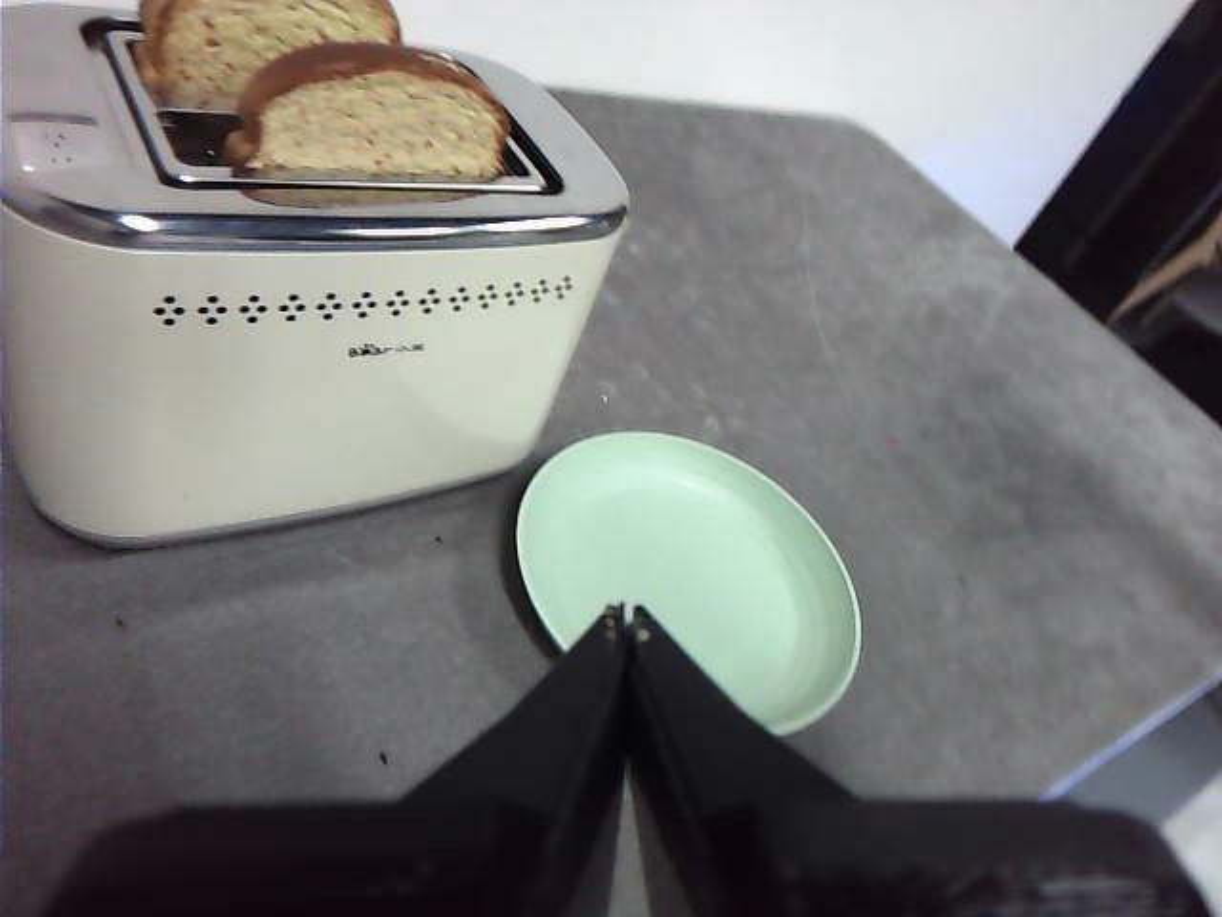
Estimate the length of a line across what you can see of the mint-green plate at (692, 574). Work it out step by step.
Real span ≈ 20.8 cm
Edges: (519, 503), (861, 635)
Apparent span = √((861 − 519)² + (635 − 503)²) = 367 px
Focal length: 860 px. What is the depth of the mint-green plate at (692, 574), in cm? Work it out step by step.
Distance from the camera = focal length × real span ÷ apparent span = 860 × 20.8 ÷ 367 = 48.7 cm
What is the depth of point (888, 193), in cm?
103.9
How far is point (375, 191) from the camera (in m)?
0.33
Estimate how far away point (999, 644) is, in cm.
54.5
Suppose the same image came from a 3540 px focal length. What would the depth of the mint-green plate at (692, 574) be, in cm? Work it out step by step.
Distance from the camera = focal length × real span ÷ apparent span = 3540 × 20.8 ÷ 367 = 200.6 cm
